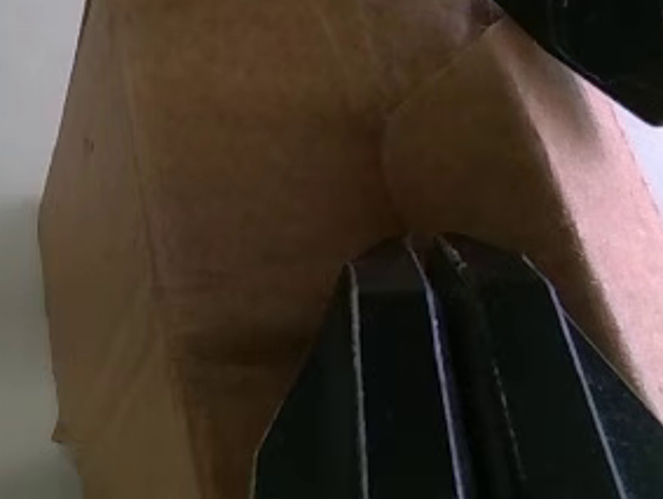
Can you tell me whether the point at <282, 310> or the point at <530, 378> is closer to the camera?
the point at <530, 378>

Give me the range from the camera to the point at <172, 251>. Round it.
approximately 10 centimetres

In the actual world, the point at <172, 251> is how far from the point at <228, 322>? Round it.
approximately 1 centimetre

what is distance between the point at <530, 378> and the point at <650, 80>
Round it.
approximately 5 centimetres

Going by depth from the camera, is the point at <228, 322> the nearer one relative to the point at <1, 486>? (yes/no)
yes

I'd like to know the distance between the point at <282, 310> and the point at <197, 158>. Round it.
approximately 2 centimetres

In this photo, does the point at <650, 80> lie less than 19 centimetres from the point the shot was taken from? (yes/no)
yes

